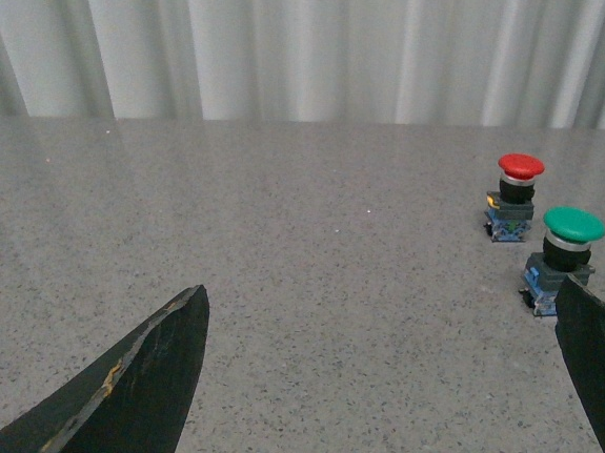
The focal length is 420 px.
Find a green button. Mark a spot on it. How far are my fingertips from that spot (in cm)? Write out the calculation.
Where the fingertips would meet: at (373, 295), depth ≈ 10.2 cm
Green button: at (571, 224), depth ≈ 27.9 cm
Ahead = object depth - fingertip depth = 27.9 - 10.2 = 17.7 cm
Right of the fingertips ≈ 14.9 cm
Down from the fingertips ≈ -1.0 cm
Straight-line distance = √(ahead² + right² + down²) = √(17.7² + 14.9² + (-1.0)²) = 23.2 cm
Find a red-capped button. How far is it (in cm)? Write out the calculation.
Position in the image: (522, 166)
Edge pixels: (500, 166), (544, 166)
Apparent span = 544 - 500 = 44 px
Actual span ≈ 3.6 cm
Depth = focal length · actual span / apparent span = 420 · 3.6 / 44 = 34.4 cm
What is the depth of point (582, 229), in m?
0.274
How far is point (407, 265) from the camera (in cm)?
35.6
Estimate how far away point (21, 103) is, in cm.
69.5
